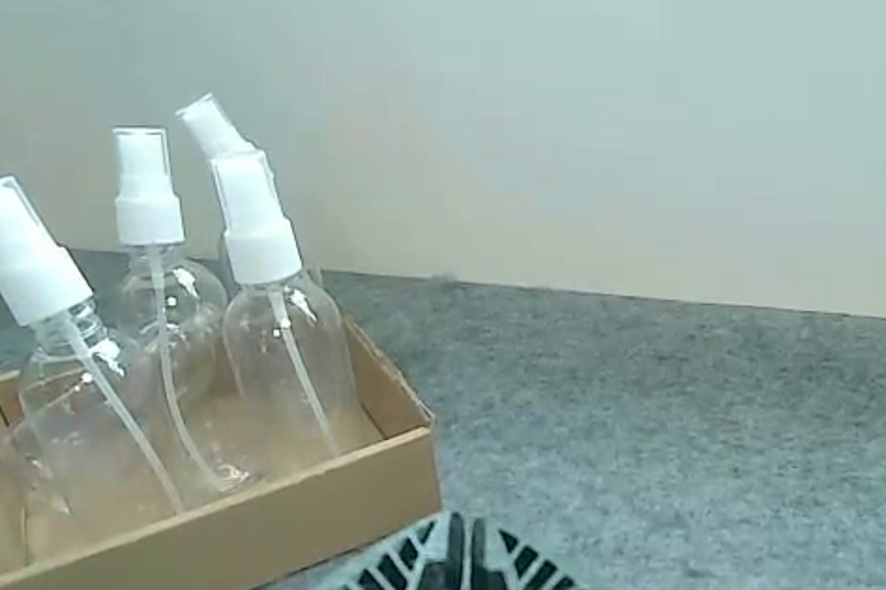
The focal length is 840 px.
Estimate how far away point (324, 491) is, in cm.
29.7
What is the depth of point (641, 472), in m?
0.344
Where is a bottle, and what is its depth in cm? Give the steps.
Location: (283, 324)
Endpoints: (224, 324), (324, 293)
Size in the image = √((324 - 224)² + (324 - 293)²) = 105 px
Actual size ≈ 3.6 cm
Distance = focal length × actual size / size in the image = 840 × 3.6 / 105 = 28.8 cm
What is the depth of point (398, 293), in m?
0.515
